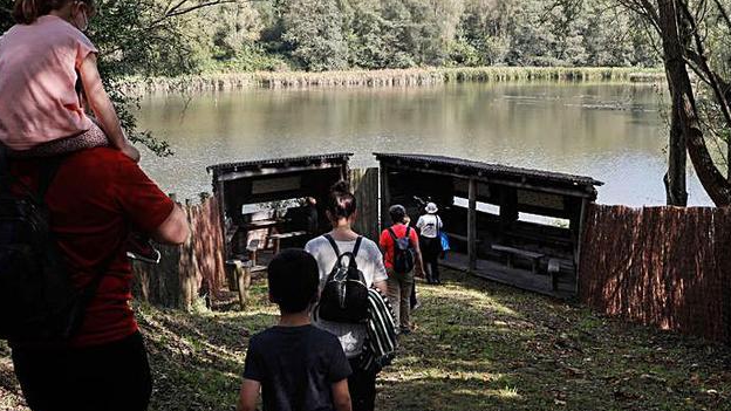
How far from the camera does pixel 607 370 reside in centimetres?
1031

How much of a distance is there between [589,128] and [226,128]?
18.9 m

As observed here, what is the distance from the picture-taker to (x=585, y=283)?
15.3m

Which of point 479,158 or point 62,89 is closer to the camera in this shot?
point 62,89

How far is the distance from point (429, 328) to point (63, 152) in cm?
974

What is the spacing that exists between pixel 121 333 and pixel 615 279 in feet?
40.9

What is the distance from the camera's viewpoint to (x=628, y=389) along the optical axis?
9170 millimetres

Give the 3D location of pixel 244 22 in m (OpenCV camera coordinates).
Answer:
(-9.94, -15.00, 74.55)

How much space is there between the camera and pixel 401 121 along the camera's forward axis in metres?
51.7

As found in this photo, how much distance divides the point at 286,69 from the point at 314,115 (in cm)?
2555

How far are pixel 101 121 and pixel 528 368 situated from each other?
8.03 m

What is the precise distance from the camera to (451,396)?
8268 millimetres

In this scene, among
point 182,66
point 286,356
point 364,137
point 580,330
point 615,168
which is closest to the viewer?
point 286,356

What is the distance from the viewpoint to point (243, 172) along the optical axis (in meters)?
17.5

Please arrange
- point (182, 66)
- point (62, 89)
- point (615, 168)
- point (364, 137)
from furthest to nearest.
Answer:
point (364, 137) → point (615, 168) → point (182, 66) → point (62, 89)

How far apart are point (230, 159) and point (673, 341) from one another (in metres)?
25.5

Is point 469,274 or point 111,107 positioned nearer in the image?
point 111,107

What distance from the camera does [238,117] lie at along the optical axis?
167ft

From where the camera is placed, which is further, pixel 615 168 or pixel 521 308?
pixel 615 168

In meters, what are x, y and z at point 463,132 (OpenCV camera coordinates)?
(5.05, -3.75, 46.57)

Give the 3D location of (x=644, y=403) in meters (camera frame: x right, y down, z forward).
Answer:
(2.64, 1.87, 8.51)

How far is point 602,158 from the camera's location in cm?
3792

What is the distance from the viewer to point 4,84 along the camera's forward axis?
2567 mm
